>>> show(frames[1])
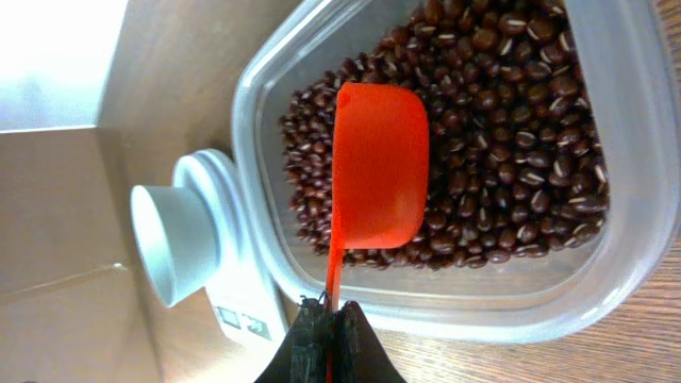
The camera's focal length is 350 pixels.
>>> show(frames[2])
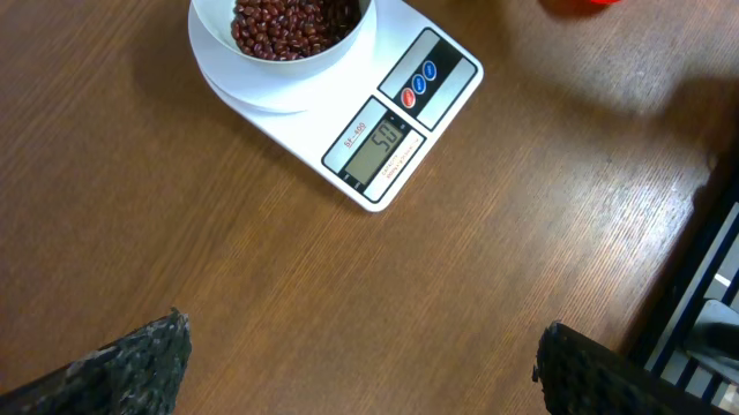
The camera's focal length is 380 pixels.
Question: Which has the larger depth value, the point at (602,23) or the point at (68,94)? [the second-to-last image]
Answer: Comparing how far the point at (602,23) and the point at (68,94) are from the camera, the farther is the point at (68,94).

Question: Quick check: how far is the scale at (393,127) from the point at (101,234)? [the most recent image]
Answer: In the real scene, the scale at (393,127) and the point at (101,234) are separated by 25.1 centimeters, point to point.

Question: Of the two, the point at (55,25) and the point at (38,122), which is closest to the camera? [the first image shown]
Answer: Between the point at (55,25) and the point at (38,122), the one closer to the camera is the point at (55,25).

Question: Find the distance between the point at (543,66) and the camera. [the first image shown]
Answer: The point at (543,66) sits 9.9 centimeters from the camera.

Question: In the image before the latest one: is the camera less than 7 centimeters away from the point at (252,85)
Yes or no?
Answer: No

